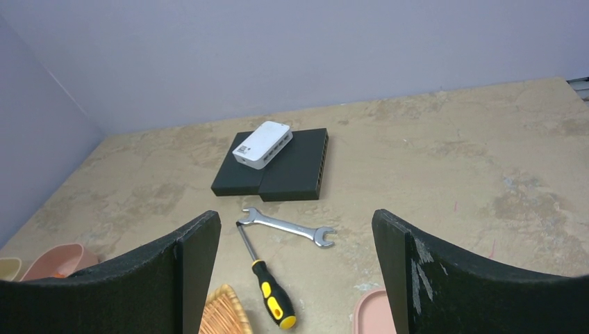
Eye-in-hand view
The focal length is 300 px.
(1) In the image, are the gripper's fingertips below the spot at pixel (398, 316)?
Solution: no
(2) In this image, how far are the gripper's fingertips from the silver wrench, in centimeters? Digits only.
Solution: 35.6
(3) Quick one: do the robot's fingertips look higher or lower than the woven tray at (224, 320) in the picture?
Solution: higher
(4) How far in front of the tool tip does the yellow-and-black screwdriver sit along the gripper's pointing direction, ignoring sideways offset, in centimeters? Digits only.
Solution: 5.2
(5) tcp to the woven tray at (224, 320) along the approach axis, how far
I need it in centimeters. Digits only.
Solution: 3.6
